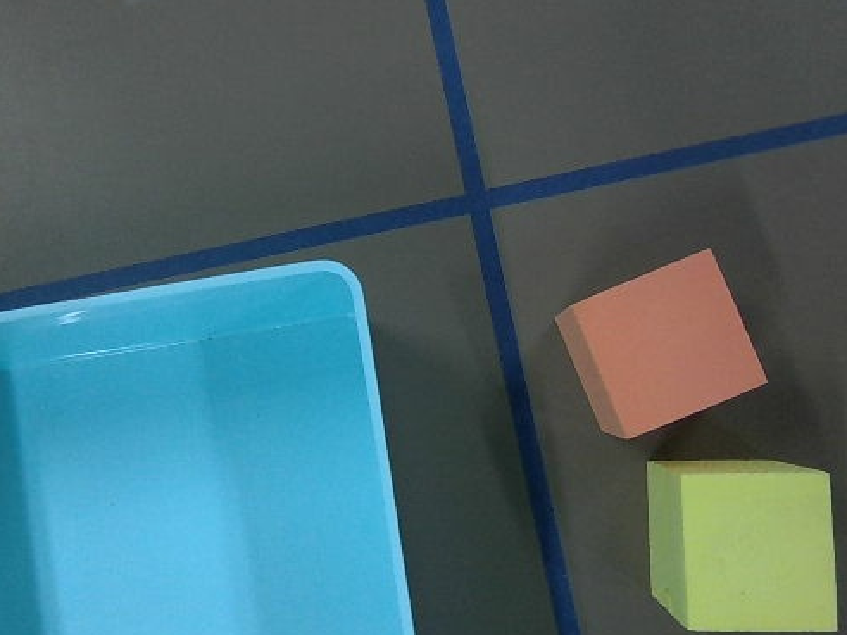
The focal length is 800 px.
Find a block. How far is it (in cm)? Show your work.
Location: (659, 347)
Edge pixels: (632, 279), (688, 415)
Size in the image = √((688 - 632)² + (415 - 279)²) = 147 px
Physical size ≈ 6.1 cm
Depth = focal length × physical size / size in the image = 800 × 6.1 / 147 = 33.2 cm
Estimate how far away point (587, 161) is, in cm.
39.9
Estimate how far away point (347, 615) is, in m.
0.394
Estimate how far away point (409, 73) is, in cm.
40.6
